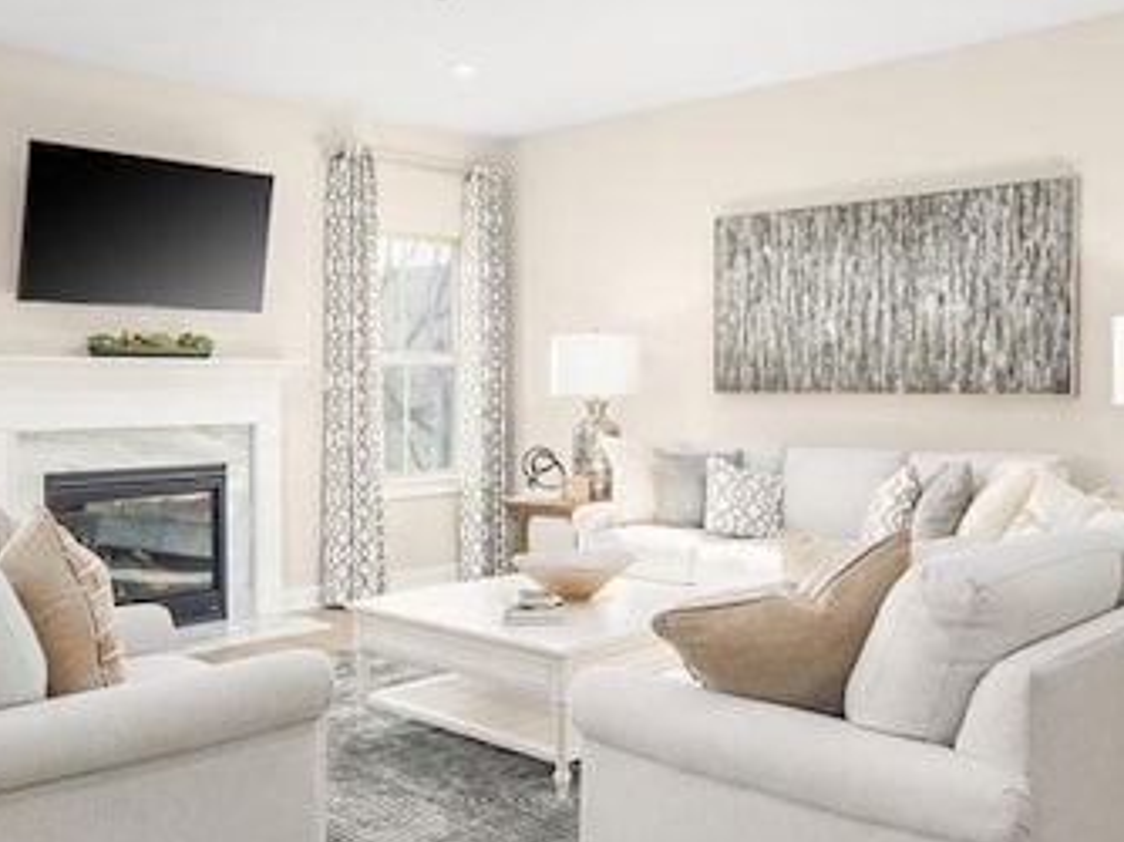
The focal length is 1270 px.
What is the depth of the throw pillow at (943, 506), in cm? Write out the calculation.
Endpoints: (961, 460), (922, 542)
Actual size ≈ 35.4 cm
Size in pixels = √((961 - 922)² + (542 - 460)²) = 91 px
Distance = focal length · actual size / size in pixels = 1270 · 35.4 / 91 = 494.0 cm
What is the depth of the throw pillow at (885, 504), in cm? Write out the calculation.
Endpoints: (906, 463), (879, 542)
Actual size ≈ 33.8 cm
Size in pixels = √((906 - 879)² + (542 - 463)²) = 83 px
Distance = focal length · actual size / size in pixels = 1270 · 33.8 / 83 = 517.2 cm
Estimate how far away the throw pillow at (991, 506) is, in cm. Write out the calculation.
Endpoints: (1027, 466), (969, 539)
Actual size ≈ 33.9 cm
Size in pixels = √((1027 - 969)² + (539 - 466)²) = 93 px
Distance = focal length · actual size / size in pixels = 1270 · 33.9 / 93 = 462.9 cm
